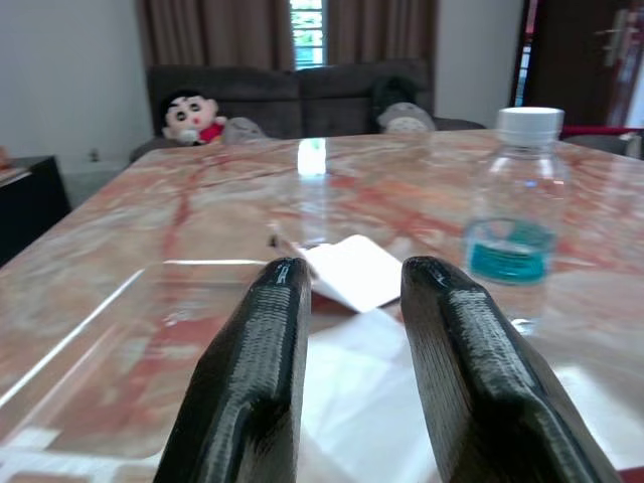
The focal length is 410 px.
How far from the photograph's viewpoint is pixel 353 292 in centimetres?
28.3

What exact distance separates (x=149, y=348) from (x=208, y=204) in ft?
0.93

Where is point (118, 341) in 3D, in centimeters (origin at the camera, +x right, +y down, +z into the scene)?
(-13.3, 6.5, 26.2)

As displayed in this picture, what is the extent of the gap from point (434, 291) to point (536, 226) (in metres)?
0.18

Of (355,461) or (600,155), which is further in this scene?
(600,155)

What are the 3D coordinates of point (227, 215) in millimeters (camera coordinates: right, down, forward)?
(-111, -28, 471)

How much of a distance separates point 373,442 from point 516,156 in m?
0.17

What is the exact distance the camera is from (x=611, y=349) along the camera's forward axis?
9.41 inches

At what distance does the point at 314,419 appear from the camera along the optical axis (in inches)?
7.42

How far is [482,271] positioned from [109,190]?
0.55m

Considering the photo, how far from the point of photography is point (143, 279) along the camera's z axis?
1.104ft

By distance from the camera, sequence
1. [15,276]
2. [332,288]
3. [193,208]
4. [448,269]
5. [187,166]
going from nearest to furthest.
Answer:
[448,269] < [332,288] < [15,276] < [193,208] < [187,166]

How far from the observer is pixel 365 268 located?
12.50 inches

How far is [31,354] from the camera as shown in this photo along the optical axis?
251 mm

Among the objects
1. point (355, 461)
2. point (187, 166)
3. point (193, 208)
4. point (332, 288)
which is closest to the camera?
point (355, 461)

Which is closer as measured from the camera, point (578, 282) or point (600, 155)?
point (578, 282)

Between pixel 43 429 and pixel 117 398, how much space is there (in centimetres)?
3.3

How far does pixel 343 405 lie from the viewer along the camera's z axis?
19.5cm

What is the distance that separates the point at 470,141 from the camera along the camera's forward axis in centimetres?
85.2

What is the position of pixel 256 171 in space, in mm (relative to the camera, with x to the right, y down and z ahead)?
(-111, -112, 665)

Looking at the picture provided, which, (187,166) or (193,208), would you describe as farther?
(187,166)

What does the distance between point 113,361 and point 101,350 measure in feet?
0.05

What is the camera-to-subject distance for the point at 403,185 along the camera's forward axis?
1.835ft
